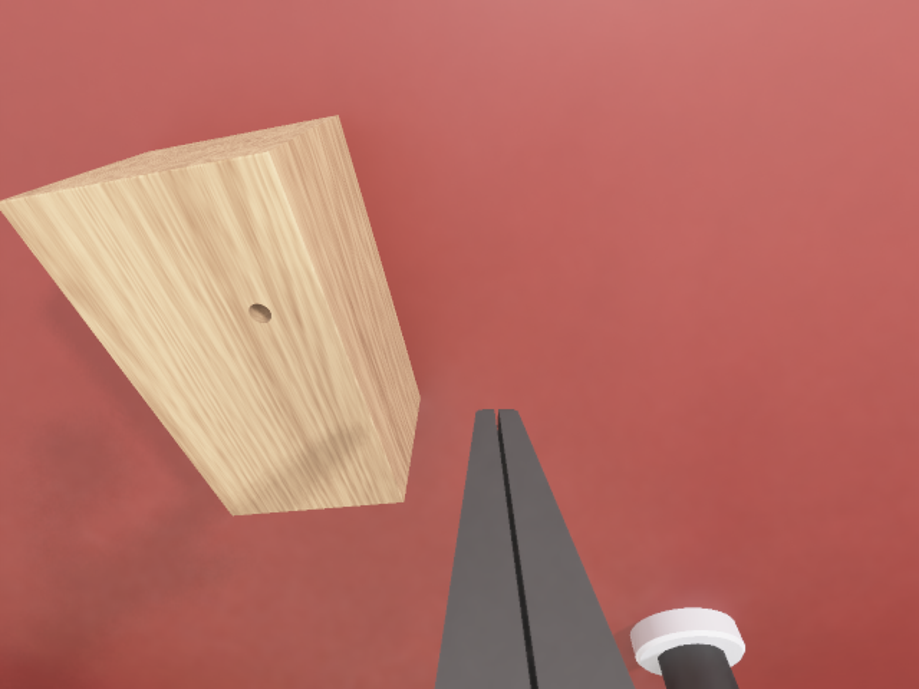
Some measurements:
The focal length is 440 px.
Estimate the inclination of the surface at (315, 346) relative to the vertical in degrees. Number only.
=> 90
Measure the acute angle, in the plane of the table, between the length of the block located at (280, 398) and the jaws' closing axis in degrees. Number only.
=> 80
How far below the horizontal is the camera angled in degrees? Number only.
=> 55
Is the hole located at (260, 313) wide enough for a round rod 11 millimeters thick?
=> no
